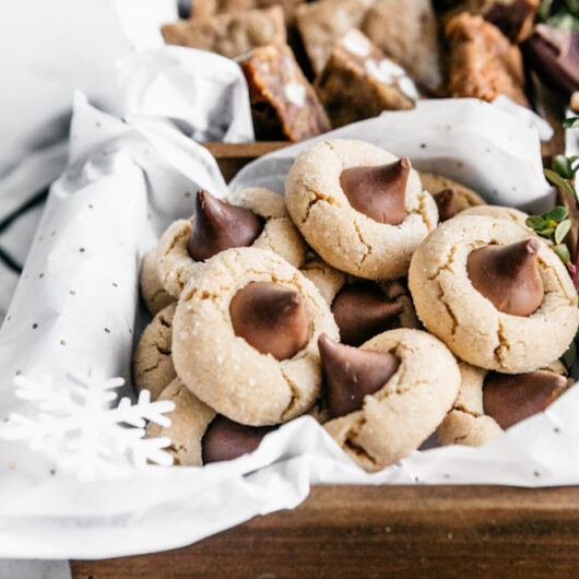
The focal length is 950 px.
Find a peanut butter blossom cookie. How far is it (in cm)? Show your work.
Pixel: (251, 338)
Edge pixels: (232, 250), (269, 423)
Size in pixels = sqrt((269 - 232)^2 + (423 - 250)^2) = 177 px
True size ≈ 5.0 cm
Depth = focal length * true size / size in pixels = 950 * 5.0 / 177 = 26.8 cm
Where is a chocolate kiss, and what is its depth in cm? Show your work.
Pixel: (352, 375)
Edge pixels: (326, 389), (391, 354)
Size in pixels = sqrt((391 - 326)^2 + (389 - 354)^2) = 74 px
True size ≈ 2.1 cm
Depth = focal length * true size / size in pixels = 950 * 2.1 / 74 = 27.0 cm
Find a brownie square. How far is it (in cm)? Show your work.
Pixel: (229, 31)
Edge pixels: (164, 37), (284, 26)
Size in pixels = sqrt((284 - 164)^2 + (37 - 26)^2) = 121 px
True size ≈ 5.4 cm
Depth = focal length * true size / size in pixels = 950 * 5.4 / 121 = 42.4 cm
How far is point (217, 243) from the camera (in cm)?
29.9
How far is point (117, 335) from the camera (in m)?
0.304
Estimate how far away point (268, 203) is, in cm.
31.5
